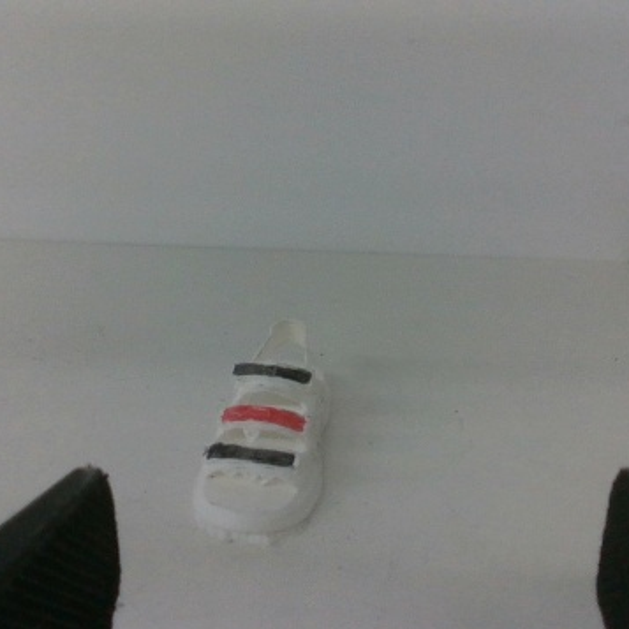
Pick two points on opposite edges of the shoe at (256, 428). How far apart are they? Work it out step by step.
True size ≈ 5.3 cm
Edges: (221, 419), (323, 446)
Size in pixels = sqrt((323 - 221)^2 + (446 - 419)^2) = 106 px
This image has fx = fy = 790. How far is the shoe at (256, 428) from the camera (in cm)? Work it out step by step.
Depth = focal length * true size / size in pixels = 790 * 5.3 / 106 = 39.5 cm
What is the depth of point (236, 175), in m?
0.623
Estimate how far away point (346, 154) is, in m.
0.613
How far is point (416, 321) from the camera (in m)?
0.543
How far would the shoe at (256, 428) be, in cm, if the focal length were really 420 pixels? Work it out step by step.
Depth = focal length * true size / size in pixels = 420 * 5.3 / 106 = 21.0 cm
